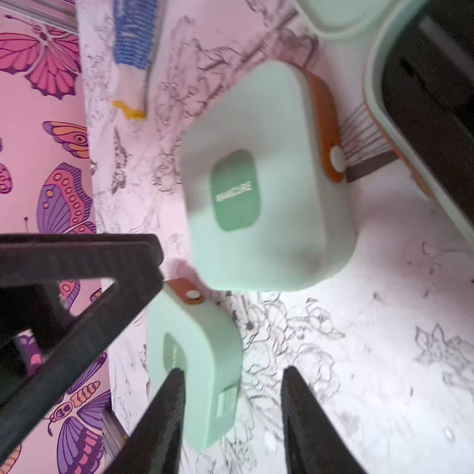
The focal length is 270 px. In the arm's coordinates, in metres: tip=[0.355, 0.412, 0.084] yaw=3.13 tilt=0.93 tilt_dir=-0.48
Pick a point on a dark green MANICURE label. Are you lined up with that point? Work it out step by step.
Dark green MANICURE label: pixel (234, 172)
Going straight down, the gripper lands at: (338, 326)
Error right in the image ≈ -0.049 m
Error up in the image ≈ 0.076 m
Image right, in the arm's axes = (cos(yaw), sin(yaw)) = (cos(3.13), sin(3.13)) = (-1.000, 0.012)
Image up, in the arm's axes = (-sin(yaw), cos(yaw)) = (-0.012, -1.000)
Move = error right * image right + error up * image up = -0.049 * (-1.000, 0.012) + 0.076 * (-0.012, -1.000) = (0.048, -0.077) m
Target = tip + move = (0.355, 0.412) + (0.048, -0.077) = (0.403, 0.335) m
Distance to move = sqrt(0.048^2 + (-0.077)^2) = 0.091 m
Lined up (within 0.02 m)? 0.091 >= 0.02, so no
